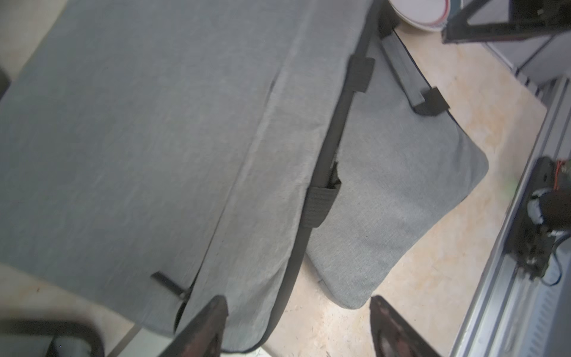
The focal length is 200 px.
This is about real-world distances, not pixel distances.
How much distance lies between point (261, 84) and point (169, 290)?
0.179 m

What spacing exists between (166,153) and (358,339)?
0.280 meters

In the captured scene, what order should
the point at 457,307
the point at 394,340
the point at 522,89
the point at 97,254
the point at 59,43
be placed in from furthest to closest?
1. the point at 522,89
2. the point at 457,307
3. the point at 59,43
4. the point at 97,254
5. the point at 394,340

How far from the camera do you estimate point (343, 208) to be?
8.80 inches

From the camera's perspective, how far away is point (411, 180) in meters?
0.252

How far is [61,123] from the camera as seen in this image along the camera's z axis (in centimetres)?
17.4

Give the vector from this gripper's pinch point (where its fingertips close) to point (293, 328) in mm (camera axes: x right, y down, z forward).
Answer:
(4, 102, 132)

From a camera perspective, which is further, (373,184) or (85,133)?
(373,184)

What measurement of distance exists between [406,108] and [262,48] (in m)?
0.204

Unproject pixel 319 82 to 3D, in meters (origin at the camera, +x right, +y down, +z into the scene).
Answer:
(0.029, -0.091, 0.189)

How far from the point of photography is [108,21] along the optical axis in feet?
0.605

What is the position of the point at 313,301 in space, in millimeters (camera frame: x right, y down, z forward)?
(28, 128, 236)

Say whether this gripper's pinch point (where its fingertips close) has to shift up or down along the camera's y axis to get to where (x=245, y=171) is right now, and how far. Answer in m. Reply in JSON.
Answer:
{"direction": "up", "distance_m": 0.061}

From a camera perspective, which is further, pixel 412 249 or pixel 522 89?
pixel 522 89

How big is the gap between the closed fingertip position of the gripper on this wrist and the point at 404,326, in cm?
4.7

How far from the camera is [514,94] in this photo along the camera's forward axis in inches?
14.80

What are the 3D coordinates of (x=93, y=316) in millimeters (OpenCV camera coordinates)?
(-189, 119, 192)

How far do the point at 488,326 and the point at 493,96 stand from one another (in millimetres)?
361

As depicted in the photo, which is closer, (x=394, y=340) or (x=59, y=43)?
(x=394, y=340)

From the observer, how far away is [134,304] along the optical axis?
6.02 inches

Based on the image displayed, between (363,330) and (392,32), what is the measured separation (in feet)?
1.252

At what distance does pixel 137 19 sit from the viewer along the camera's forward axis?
185mm

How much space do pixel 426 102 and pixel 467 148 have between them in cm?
8.8

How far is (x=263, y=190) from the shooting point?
0.545 feet

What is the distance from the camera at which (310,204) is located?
0.566 feet

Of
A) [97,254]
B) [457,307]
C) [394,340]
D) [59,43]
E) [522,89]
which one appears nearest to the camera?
[394,340]

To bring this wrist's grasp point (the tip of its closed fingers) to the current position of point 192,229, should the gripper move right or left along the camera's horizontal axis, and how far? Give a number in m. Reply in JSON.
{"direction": "left", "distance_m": 0.080}
